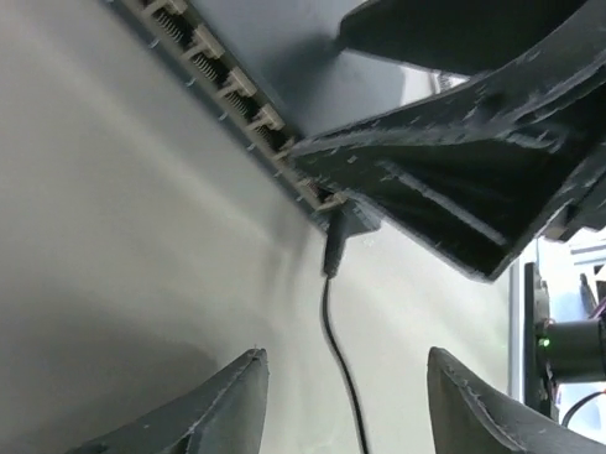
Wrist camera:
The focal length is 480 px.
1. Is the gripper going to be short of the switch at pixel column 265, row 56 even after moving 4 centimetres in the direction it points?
yes
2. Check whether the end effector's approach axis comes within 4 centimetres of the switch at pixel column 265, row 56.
no
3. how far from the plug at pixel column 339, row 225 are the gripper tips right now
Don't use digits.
seven centimetres
